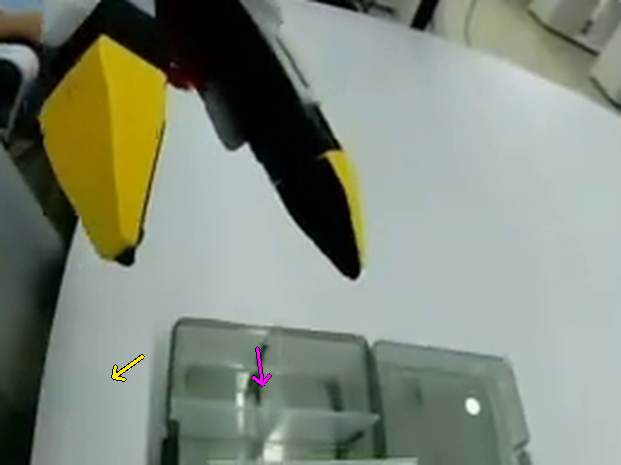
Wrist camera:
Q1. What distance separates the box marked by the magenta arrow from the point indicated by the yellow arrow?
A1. 9 cm

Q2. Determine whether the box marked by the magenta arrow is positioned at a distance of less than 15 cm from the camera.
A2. no

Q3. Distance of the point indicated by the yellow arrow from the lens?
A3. 28 cm

